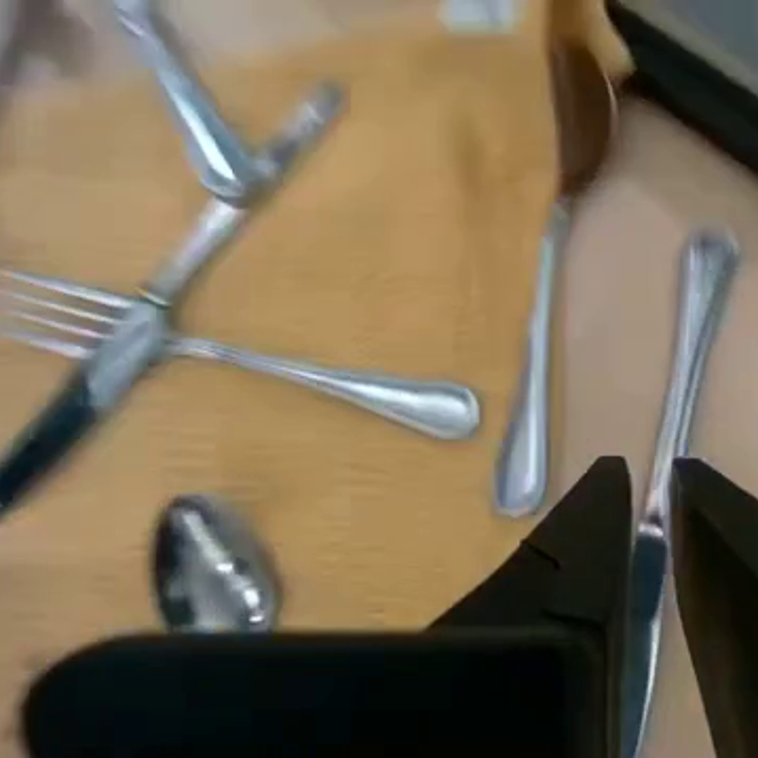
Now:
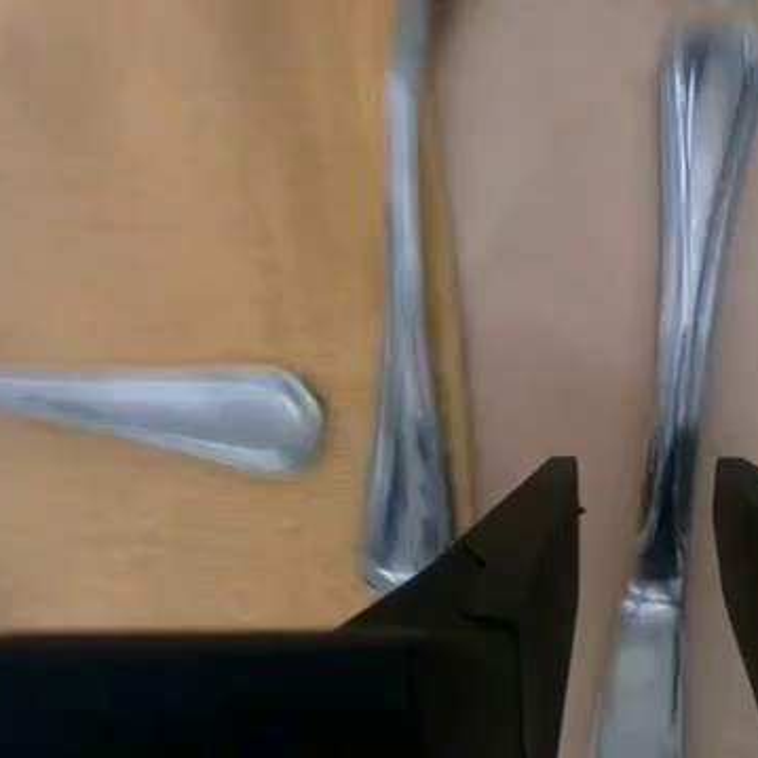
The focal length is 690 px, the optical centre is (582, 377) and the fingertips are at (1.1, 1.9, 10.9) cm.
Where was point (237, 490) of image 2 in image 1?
[427, 449]
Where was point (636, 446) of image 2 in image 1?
[652, 448]
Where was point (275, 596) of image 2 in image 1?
[442, 508]
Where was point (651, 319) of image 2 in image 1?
[665, 381]
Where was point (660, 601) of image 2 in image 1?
[660, 530]
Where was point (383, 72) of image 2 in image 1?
[539, 237]
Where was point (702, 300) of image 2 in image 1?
[693, 373]
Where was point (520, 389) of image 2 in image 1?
[591, 409]
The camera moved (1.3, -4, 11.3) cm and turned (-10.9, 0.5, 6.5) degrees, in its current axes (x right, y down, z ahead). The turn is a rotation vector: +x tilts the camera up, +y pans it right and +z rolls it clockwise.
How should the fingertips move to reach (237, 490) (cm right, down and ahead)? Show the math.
Same point in image 1: (427, 449)
Lens distortion: small
Without the rotation = (427, 449) rotated by (10.9, -0.5, -6.5) degrees = (423, 335)
Parallax in x = 423 - 237 = 186 px
Pixels from centre = 423 - 582 = -159 px
Depth = (focal length * move right - pixels from centre * move ahead) / parallax = (690 * 1.3 - (-159) * 11.3) / 186 = (897 - (-1796.7)) / 186 = 2693.7 / 186 = 14.5 cm
Right of the camera = (x - centre x) * depth / focal length = (237 - 582) * 14.5 / 690 = -7.2 cm
Down from the camera = (y - centre y) * depth / focal length = (490 - 377) * 14.5 / 690 = 2.4 cm
Offset = (right, down, depth) - fingertips = (-7.2, 2.4, 14.5) - (1.1, 1.9, 10.9) = (-8.3, 0.5, 3.6) cm
Between the fingers? no
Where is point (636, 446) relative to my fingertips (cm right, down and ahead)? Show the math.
Same point in image 1: (652, 448)
Lens distortion: small
Without the rotation = (652, 448) rotated by (10.9, -0.5, -6.5) degrees = (646, 309)
Parallax in y = 309 - 446 = -137 px
Pixels from centre = 309 - 377 = -68 px
Depth = (focal length * move down - pixels from centre * move ahead) / parallax = (690 * (-4) - (-68) * 11.3) / (-137) = (-2760 - (-768.4)) / (-137) = -1991.6 / (-137) = 14.5 cm
Right of the camera = (x - centre x) * depth / focal length = (636 - 582) * 14.5 / 690 = 1.1 cm
Down from the camera = (y - centre y) * depth / focal length = (446 - 377) * 14.5 / 690 = 1.4 cm
Offset = (right, down, depth) - fingertips = (1.1, 1.4, 14.5) - (1.1, 1.9, 10.9) = (0.0, -0.5, 3.6) cm
Between the fingers? no
